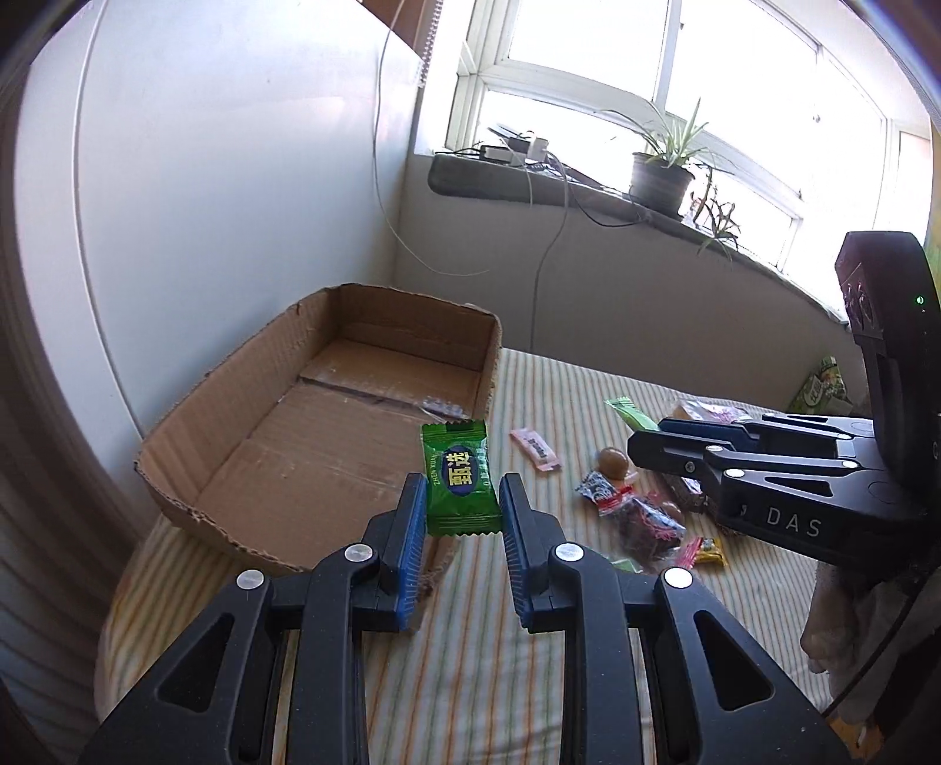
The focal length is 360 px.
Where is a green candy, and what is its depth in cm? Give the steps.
Pixel: (462, 500)
Edges: (428, 479), (489, 476)
Size in pixels = √((489 − 428)² + (479 − 476)²) = 61 px
True size ≈ 2.1 cm
Distance = focal length × true size / size in pixels = 360 × 2.1 / 61 = 12.4 cm
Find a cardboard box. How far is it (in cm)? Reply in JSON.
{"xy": [299, 439], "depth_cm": 24.0}
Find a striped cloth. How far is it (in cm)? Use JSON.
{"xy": [471, 689], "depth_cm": 13.2}
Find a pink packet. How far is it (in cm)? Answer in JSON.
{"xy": [537, 450], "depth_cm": 27.5}
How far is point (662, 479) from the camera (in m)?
0.28
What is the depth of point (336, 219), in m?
0.39
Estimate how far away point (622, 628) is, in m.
0.05
